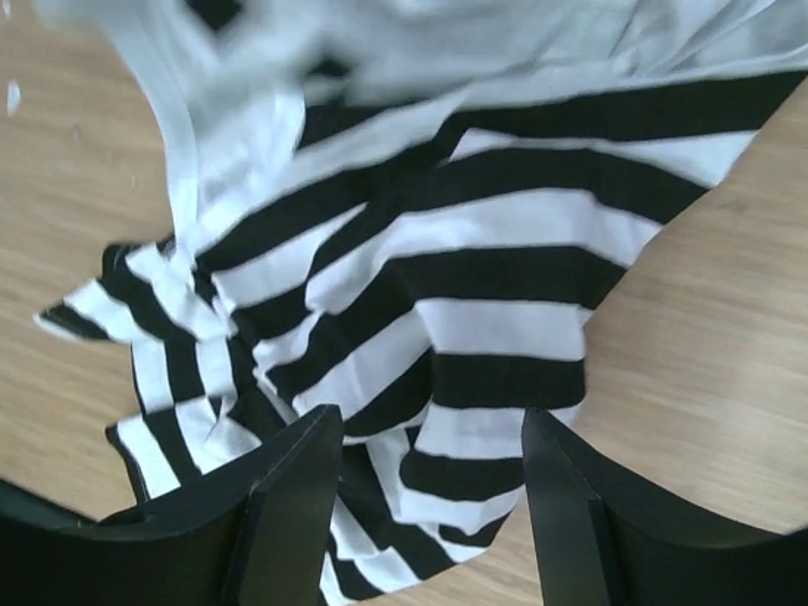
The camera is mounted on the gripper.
Which way, right or left, would I slide the gripper in a photo edit to move it toward the small white scrap located at column 13, row 96?
Answer:
left
Suppose a sheet of paper hides the photo's left half. Would most of the small white scrap located at column 13, row 96 be hidden?
Answer:
yes
